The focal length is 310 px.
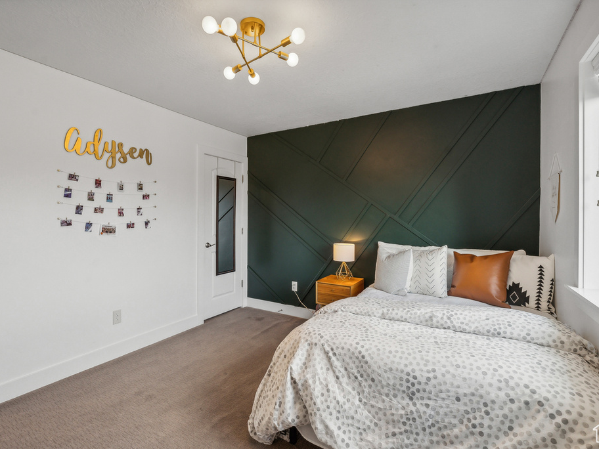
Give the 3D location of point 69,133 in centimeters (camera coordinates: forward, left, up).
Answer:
(242, 186, 74)

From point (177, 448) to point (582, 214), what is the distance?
257 centimetres

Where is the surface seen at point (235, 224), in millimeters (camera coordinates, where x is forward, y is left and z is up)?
(4268, 896, 5)

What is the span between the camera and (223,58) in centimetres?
223

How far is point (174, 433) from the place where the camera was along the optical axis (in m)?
1.80

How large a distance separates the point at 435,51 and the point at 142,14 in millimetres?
1895

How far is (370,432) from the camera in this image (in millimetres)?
1490

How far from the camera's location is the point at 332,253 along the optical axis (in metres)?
3.78

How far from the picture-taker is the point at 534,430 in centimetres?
122

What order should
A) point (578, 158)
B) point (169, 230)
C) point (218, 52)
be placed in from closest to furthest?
point (578, 158)
point (218, 52)
point (169, 230)

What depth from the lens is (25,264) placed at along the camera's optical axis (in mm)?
2183

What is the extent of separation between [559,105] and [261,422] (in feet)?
9.20

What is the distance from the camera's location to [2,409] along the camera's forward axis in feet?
6.45

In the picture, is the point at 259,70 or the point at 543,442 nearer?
the point at 543,442

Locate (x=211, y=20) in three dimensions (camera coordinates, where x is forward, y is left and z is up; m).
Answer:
(1.48, 0.43, 0.99)

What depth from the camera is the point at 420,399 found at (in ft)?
4.63

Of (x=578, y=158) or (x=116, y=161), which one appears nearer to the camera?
(x=578, y=158)

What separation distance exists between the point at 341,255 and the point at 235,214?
1.69 meters

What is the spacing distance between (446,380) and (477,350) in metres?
0.24

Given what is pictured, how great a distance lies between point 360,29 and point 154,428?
275 cm

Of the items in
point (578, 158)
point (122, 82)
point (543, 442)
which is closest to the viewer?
point (543, 442)

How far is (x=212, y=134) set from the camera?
383 centimetres

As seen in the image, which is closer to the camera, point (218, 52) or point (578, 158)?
point (578, 158)
